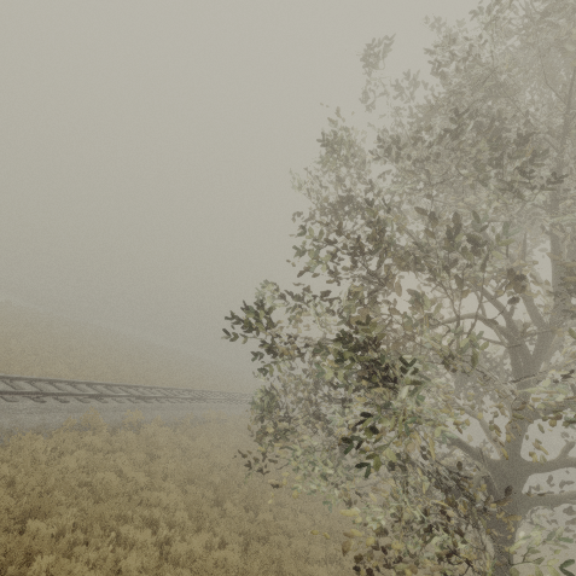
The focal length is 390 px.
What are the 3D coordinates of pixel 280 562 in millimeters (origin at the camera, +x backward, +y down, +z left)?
(-10379, 6826, 235)

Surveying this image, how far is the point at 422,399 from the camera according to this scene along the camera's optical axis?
4979 millimetres

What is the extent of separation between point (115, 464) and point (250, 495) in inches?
187

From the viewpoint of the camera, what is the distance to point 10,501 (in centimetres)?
749

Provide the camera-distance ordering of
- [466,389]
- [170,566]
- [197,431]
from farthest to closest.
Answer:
[197,431] > [466,389] > [170,566]

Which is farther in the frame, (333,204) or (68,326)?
(68,326)

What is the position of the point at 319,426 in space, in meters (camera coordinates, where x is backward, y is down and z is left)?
(-11.34, 3.84, -0.83)

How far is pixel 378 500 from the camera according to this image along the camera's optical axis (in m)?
19.1

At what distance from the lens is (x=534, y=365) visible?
10742mm

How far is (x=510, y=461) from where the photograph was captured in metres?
10.5

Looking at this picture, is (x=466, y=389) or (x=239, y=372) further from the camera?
(x=239, y=372)

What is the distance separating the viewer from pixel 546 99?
9.78m

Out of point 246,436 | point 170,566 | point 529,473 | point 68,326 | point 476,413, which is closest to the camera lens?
point 170,566

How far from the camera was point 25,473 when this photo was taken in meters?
9.31

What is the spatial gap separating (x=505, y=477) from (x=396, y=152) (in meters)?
8.41

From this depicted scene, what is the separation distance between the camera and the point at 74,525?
8.89m

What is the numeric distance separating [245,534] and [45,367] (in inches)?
564

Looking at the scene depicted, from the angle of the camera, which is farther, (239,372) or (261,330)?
(239,372)

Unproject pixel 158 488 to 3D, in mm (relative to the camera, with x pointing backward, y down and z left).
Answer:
(-11426, 5691, 3753)

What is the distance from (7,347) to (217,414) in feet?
40.1

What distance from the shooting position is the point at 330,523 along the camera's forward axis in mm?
13806
